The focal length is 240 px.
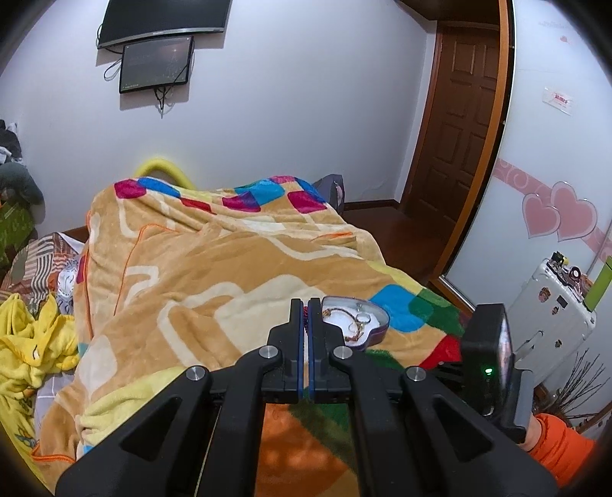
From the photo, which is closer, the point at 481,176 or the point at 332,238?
the point at 332,238

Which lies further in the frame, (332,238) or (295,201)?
(295,201)

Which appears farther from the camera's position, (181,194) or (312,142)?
(312,142)

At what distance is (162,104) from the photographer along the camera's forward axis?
0.927 meters

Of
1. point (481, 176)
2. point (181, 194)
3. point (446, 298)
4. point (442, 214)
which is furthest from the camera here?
point (442, 214)

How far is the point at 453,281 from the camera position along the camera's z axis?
119.0 centimetres

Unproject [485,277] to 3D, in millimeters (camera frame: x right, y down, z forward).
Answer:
(956, 166, 983)

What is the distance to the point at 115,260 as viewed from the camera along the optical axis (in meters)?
0.396

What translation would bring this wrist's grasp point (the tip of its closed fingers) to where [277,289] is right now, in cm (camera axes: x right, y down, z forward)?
(-4.5, 3.2, 23.3)

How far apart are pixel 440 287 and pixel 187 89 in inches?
72.47

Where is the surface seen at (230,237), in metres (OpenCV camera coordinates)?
(-0.139, -0.016, 0.415)

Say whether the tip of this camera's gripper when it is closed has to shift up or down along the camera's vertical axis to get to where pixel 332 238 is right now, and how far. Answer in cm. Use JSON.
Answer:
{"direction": "up", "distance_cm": 5.6}

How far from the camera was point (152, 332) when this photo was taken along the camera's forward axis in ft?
0.826

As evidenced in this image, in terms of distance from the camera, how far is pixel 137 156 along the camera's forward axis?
39.90 inches

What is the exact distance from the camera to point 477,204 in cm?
96.2

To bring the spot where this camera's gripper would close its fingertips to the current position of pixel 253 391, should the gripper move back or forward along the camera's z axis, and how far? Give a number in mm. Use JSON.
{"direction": "back", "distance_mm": 70}

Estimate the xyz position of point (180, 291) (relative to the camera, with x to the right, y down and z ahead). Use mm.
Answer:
(-194, 70, 322)

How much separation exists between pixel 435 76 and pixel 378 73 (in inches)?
23.54

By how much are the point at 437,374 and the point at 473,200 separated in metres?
1.091

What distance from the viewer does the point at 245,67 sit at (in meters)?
1.020

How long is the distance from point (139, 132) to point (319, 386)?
1.448 m

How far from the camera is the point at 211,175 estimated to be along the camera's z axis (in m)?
1.319

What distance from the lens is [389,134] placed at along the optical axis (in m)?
1.765

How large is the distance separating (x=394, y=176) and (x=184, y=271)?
215.5cm

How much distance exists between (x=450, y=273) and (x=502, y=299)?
374 millimetres

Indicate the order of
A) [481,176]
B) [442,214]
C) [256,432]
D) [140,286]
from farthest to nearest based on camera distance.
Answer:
[442,214], [481,176], [140,286], [256,432]

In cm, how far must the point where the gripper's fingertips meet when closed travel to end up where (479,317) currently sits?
13.9
